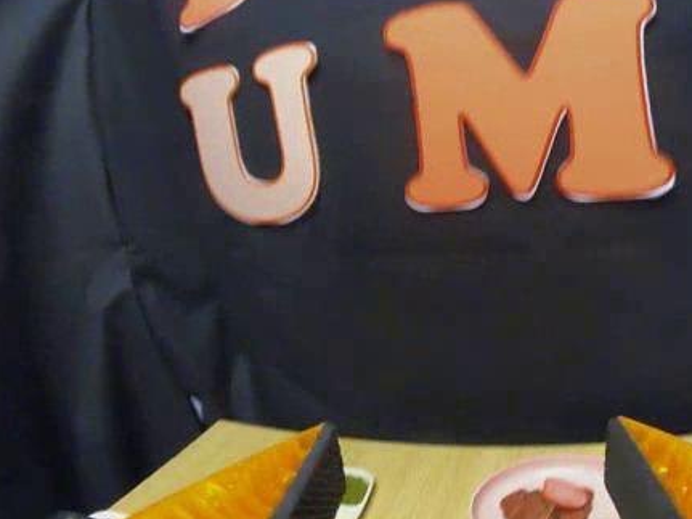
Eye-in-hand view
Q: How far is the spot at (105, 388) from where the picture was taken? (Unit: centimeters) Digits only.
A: 103.7
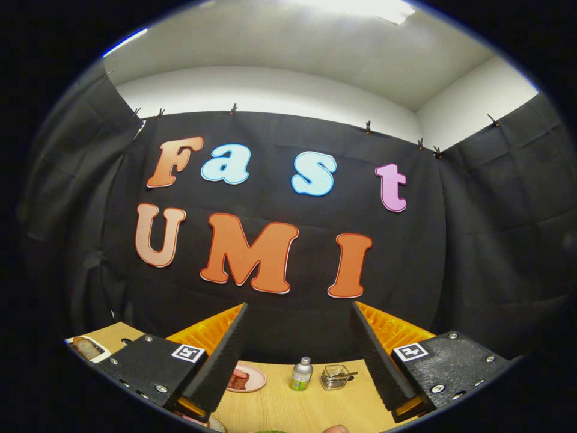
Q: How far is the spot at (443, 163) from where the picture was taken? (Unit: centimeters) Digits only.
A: 110.7
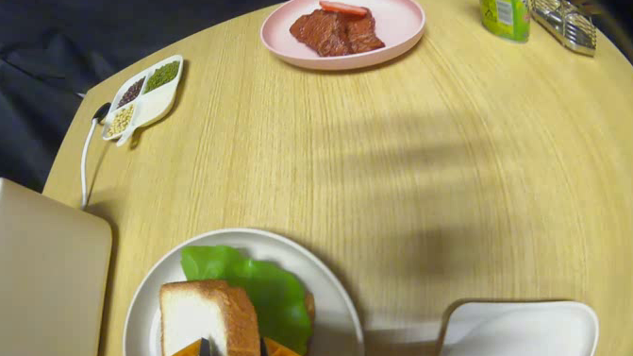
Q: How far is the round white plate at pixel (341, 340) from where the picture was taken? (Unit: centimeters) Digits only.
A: 16.9
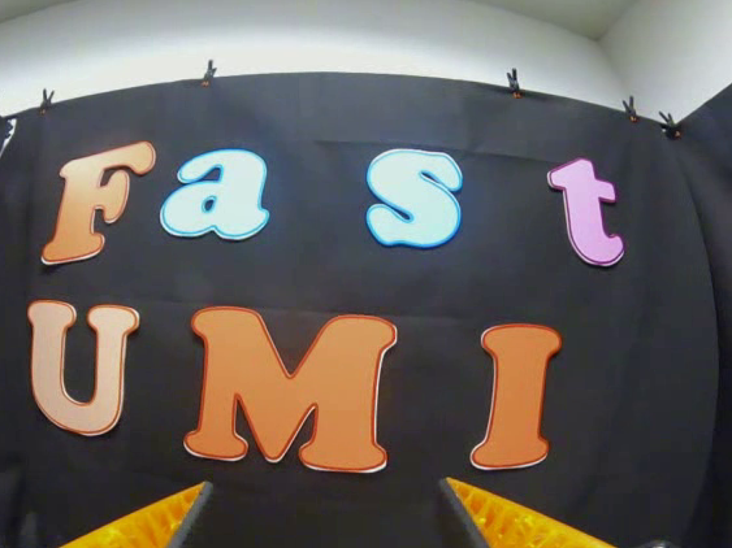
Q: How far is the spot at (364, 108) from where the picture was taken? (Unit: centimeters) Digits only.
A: 97.7
